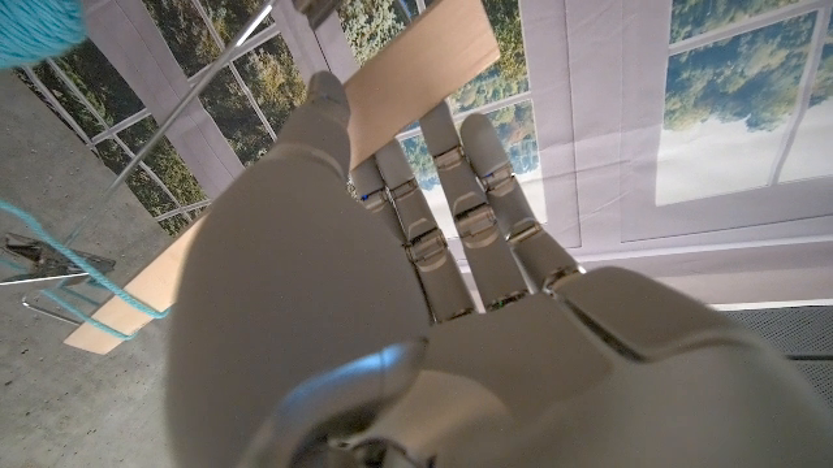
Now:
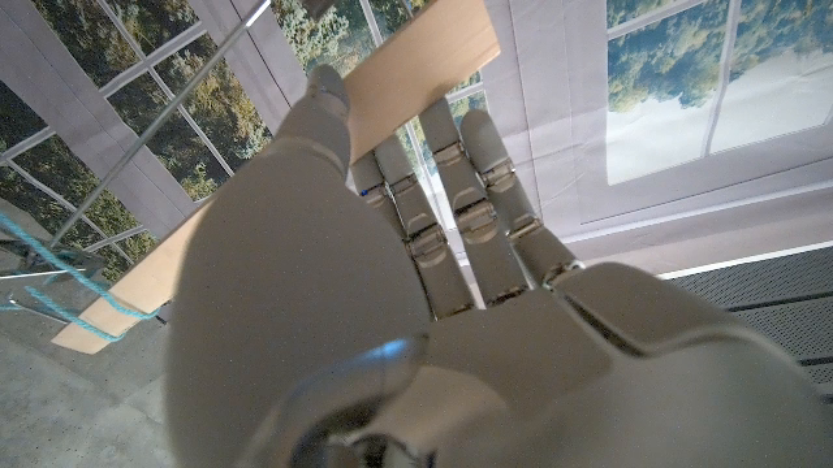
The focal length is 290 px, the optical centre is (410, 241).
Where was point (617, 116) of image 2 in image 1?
[672, 134]
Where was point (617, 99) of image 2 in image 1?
[674, 117]
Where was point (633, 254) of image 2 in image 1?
[676, 279]
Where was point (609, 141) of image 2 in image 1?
[661, 159]
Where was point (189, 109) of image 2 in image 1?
[258, 100]
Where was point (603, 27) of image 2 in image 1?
[665, 42]
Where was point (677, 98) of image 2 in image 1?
[744, 120]
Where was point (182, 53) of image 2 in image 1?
[258, 51]
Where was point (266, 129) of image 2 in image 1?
hidden
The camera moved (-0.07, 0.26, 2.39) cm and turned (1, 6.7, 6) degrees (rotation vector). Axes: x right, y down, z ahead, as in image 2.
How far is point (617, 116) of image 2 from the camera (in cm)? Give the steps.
Match in image 1: (672, 134)
Lens distortion: small, but non-square pixels can throw off triangulation
Depth: about 40.5 cm
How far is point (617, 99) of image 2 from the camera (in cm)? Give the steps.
Match in image 1: (674, 117)
Lens distortion: small, but non-square pixels can throw off triangulation
Depth: about 39.4 cm
